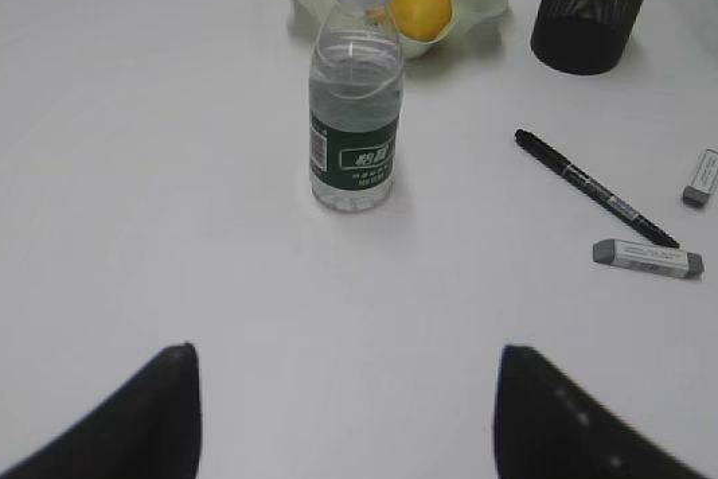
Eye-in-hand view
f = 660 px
<question>If you guide a person sharing the camera's view toward the eraser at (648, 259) by clock directions, with 12 straight ahead, is it closer to 3 o'clock or 9 o'clock?</question>
<answer>3 o'clock</answer>
<question>Which way should I push the eraser to get it farther from the bottle at (355, 70): left or right, from the camera's view?</question>
<answer>right</answer>
